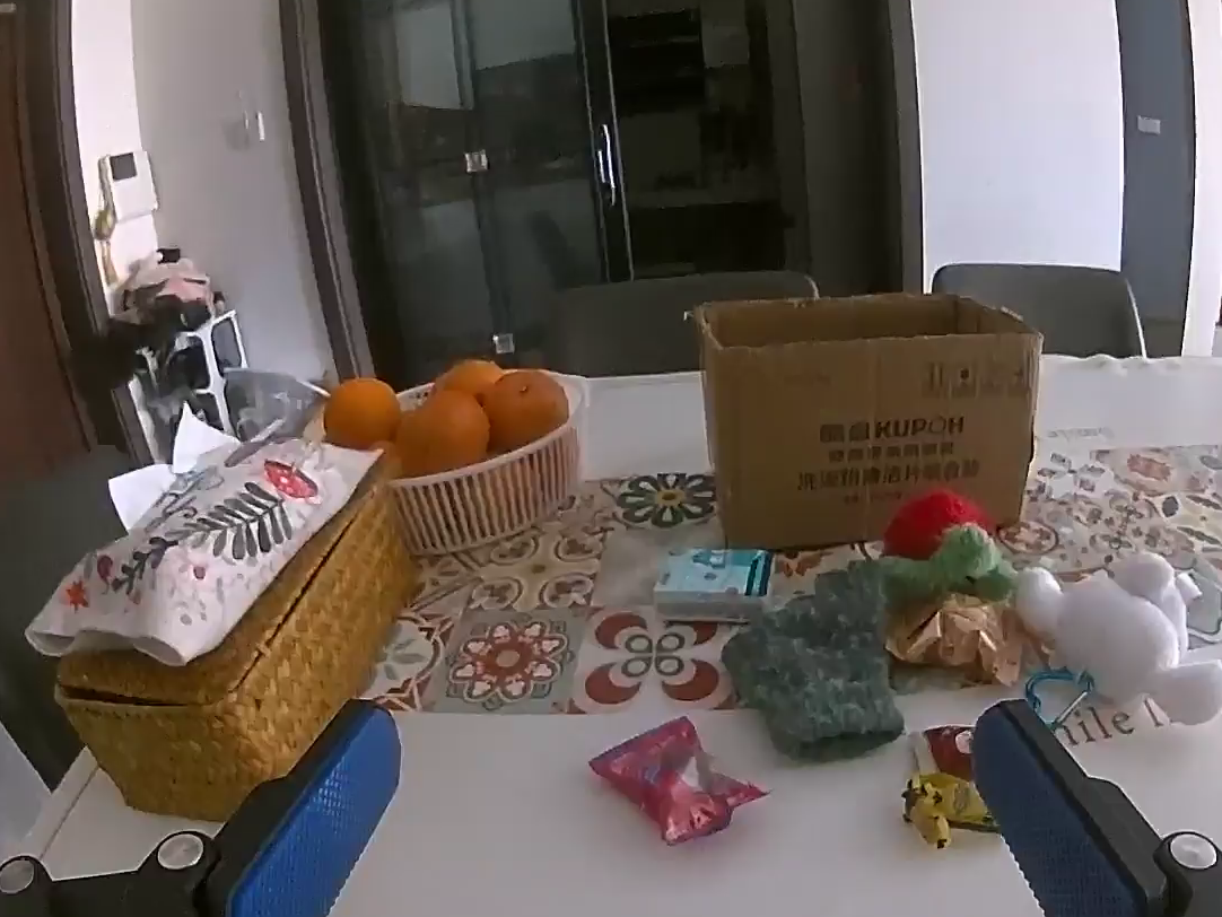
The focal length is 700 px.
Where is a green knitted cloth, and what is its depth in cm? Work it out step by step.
Position in the image: (809, 665)
Opposite edges: (740, 695), (883, 650)
Size in the image = √((883 - 740)² + (695 - 650)²) = 150 px
True size ≈ 8.1 cm
Distance from the camera = focal length × true size / size in the image = 700 × 8.1 / 150 = 37.8 cm
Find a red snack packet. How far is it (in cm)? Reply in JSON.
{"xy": [665, 773], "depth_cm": 30.3}
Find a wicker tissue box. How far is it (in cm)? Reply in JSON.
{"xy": [188, 736], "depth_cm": 26.7}
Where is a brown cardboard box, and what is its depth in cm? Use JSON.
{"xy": [847, 405], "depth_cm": 44.2}
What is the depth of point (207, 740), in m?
0.27
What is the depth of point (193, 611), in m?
0.26
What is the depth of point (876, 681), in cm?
34.0
